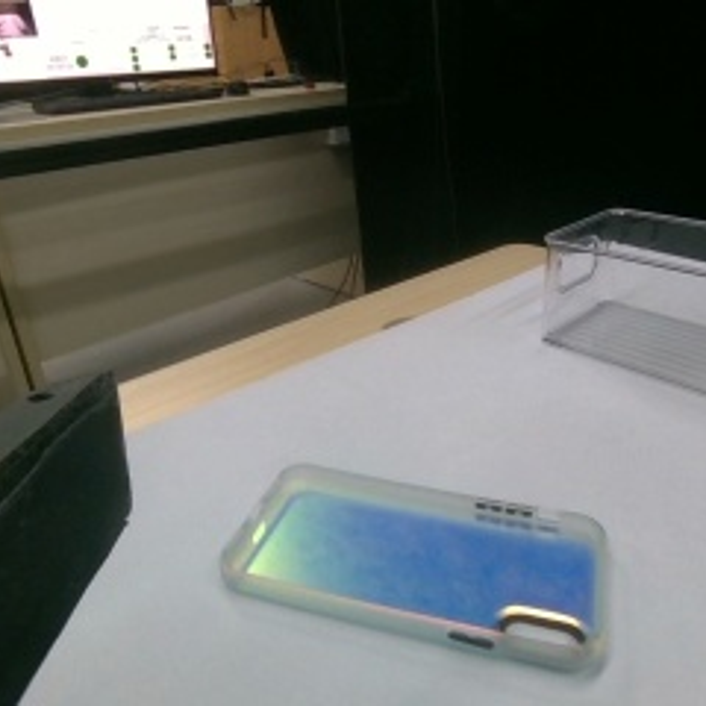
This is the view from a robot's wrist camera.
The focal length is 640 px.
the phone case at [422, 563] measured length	15.1 cm
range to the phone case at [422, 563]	25.9 cm
